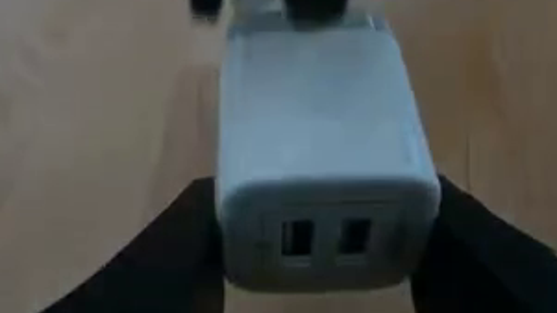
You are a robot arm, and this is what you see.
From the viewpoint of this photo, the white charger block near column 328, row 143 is 0.078 metres away.
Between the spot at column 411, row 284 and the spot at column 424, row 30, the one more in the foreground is the spot at column 411, row 284.
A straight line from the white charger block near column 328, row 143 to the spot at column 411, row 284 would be 0.033 metres long.
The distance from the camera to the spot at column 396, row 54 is 0.093 metres.
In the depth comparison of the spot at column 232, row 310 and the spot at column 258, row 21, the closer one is the spot at column 258, row 21.
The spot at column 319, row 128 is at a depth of 0.080 metres.
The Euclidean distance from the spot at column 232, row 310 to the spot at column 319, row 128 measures 0.067 metres.
